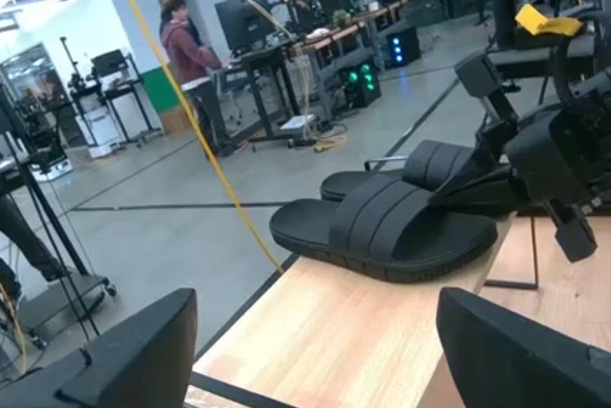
Prompt: How should the gripper move laterally to line up with the black slide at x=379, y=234: to the right or to the left? Return JSON.
Response: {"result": "right"}

Prompt: Moving left or right — which one takes the gripper away from the textured footbed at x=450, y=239? Return JSON.
Response: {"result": "left"}

